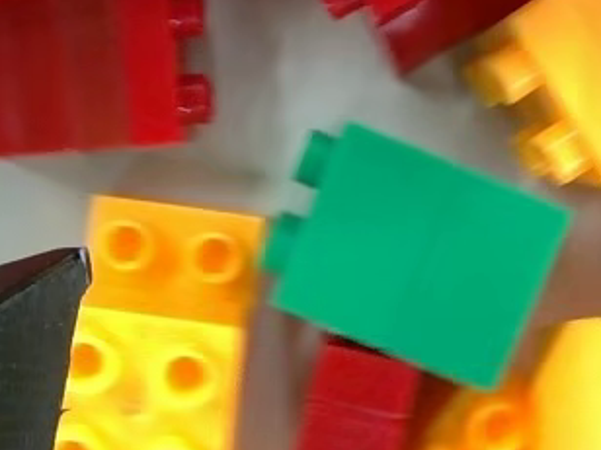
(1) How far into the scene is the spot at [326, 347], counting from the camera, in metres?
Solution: Approximately 0.123 metres.
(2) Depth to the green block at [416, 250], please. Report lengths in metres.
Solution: It's roughly 0.116 metres from the lens.
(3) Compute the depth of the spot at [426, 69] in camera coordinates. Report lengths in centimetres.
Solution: I'd say 13.4 centimetres.
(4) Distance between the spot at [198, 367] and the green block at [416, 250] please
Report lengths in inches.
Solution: About 1.5 inches apart.
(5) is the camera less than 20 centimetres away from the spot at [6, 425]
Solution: yes
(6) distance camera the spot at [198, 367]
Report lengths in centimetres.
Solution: It's roughly 12.3 centimetres from the lens.
